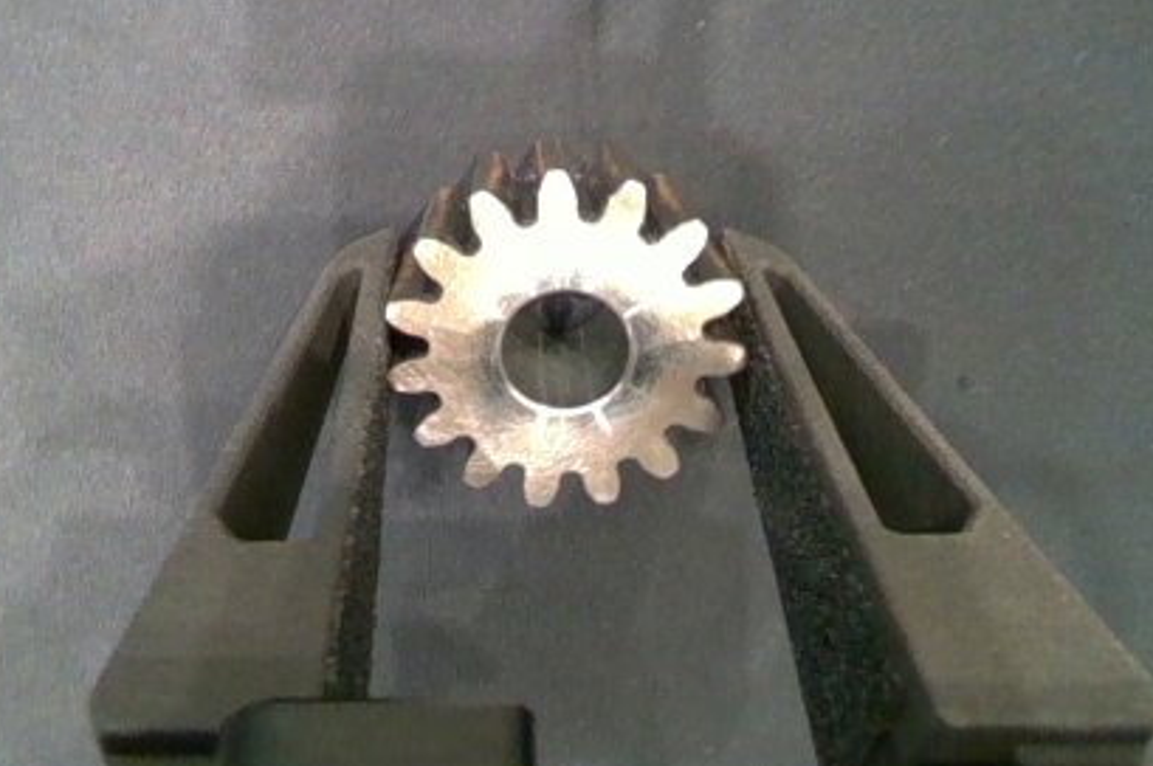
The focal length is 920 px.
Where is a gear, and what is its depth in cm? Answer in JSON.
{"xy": [565, 268], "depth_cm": 10.3}
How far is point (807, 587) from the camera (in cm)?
8.7
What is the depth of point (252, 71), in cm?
12.0
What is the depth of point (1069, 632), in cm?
6.7
